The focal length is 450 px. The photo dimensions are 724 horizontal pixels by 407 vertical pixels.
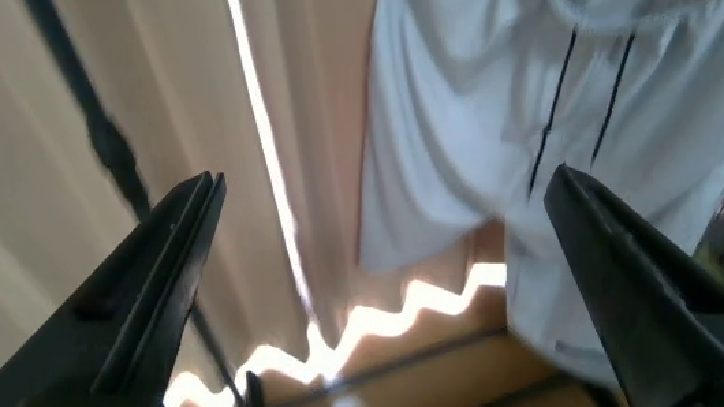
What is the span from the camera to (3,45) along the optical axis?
20.29 inches

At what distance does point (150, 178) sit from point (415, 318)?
2.565 feet

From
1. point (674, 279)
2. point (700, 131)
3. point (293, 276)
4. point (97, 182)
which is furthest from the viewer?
point (293, 276)

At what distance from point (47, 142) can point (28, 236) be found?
181 mm

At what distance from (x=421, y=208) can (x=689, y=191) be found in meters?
0.353

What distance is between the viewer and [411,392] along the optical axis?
107.5cm

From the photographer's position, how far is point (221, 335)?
3.363ft

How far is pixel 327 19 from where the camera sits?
64.7cm

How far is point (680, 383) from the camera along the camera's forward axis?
0.337 feet

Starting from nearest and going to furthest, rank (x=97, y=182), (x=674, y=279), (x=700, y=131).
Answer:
1. (x=674, y=279)
2. (x=700, y=131)
3. (x=97, y=182)

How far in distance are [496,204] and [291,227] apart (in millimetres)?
365

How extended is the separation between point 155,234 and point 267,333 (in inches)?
40.55

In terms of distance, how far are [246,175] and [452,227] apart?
35.4 centimetres

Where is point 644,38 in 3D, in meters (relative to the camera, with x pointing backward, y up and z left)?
(-0.453, 0.165, -0.282)

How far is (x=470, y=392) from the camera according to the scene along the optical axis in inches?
42.11

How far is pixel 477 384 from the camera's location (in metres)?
1.085

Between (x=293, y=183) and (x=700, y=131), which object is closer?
(x=700, y=131)

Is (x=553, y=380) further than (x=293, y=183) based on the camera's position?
Yes

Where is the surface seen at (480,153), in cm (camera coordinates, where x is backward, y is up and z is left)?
(-64.6, 7.1, -16.8)

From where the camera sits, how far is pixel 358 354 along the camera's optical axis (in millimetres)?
1150

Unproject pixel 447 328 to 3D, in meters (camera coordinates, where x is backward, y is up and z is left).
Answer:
(-1.190, -0.331, -0.225)

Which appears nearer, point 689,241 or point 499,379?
point 689,241

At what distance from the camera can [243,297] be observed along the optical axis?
39.15 inches
